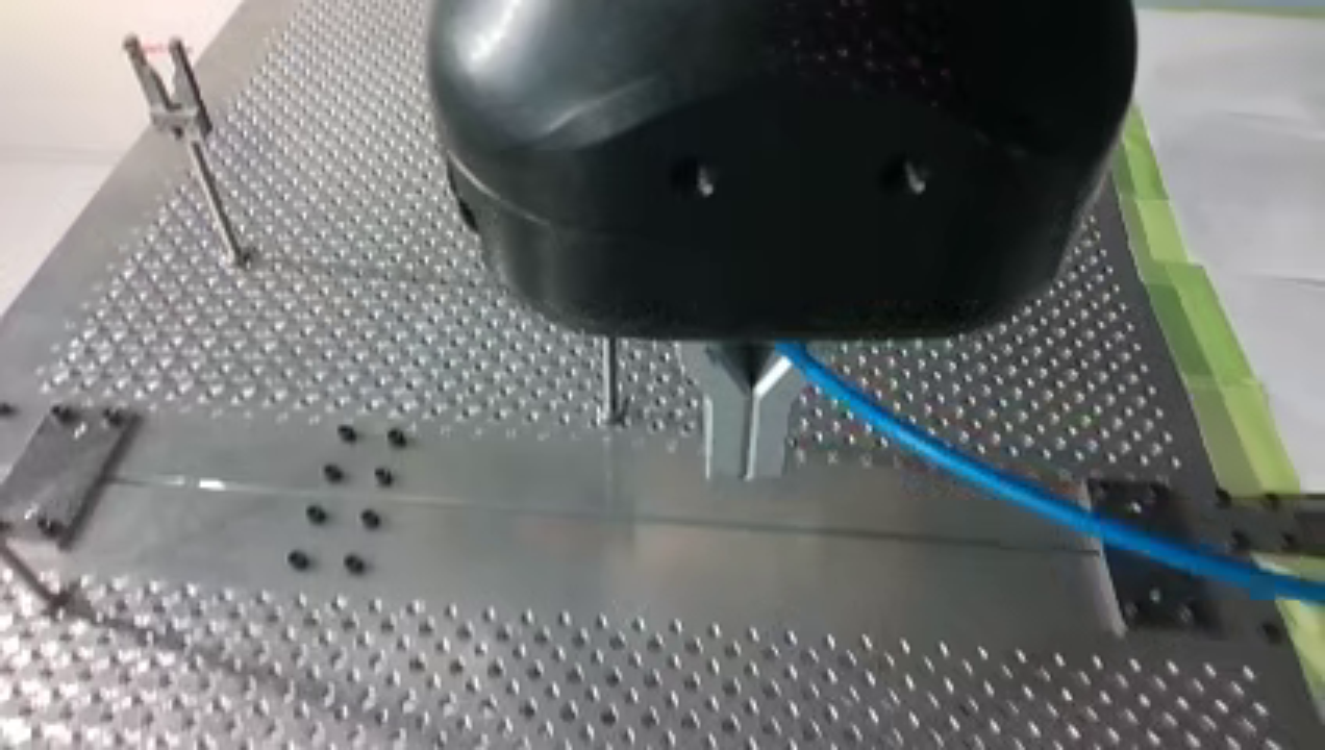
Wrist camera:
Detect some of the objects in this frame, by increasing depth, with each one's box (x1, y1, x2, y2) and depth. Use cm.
- thin metal rod: [0, 538, 62, 606], 47.2 cm
- black metal bracket: [1088, 478, 1219, 631], 52.8 cm
- metal post with clamp: [125, 34, 253, 266], 58.4 cm
- thin metal rod: [600, 338, 622, 425], 58.6 cm
- green tape: [1112, 109, 1300, 497], 60.0 cm
- thin metal rod: [184, 138, 247, 266], 67.3 cm

